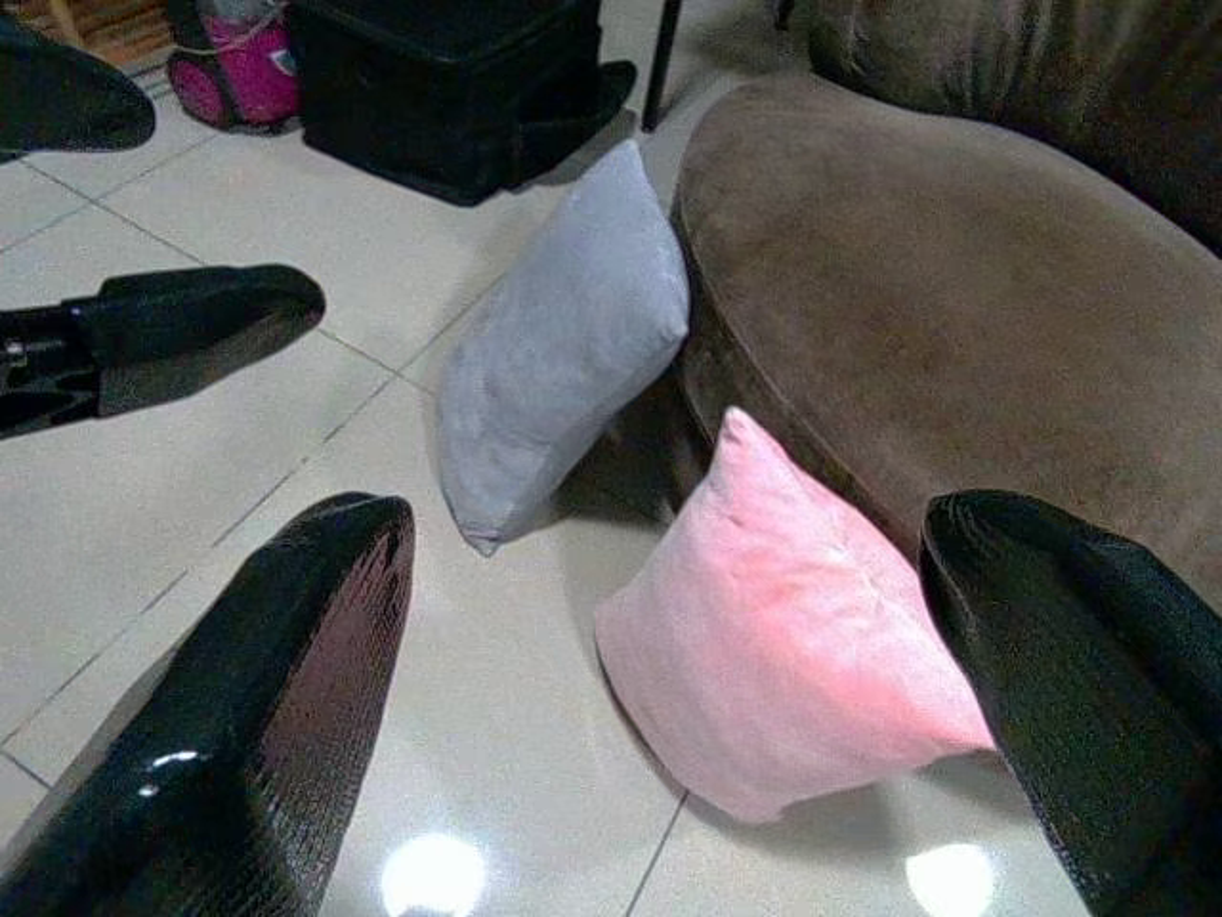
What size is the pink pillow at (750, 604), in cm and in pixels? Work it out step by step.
True size ≈ 23.7 cm
Endpoints: (695, 489), (840, 790)
Size in the image = √((840 - 695)² + (790 - 489)²) = 334 px
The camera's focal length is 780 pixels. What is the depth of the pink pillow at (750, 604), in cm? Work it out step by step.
Depth = focal length · true size / size in the image = 780 · 23.7 / 334 = 55.3 cm
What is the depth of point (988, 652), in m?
0.090
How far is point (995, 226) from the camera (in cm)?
68.2
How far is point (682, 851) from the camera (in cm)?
72.1
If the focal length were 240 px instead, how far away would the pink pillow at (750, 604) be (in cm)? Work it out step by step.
Depth = focal length · true size / size in the image = 240 · 23.7 / 334 = 17.0 cm
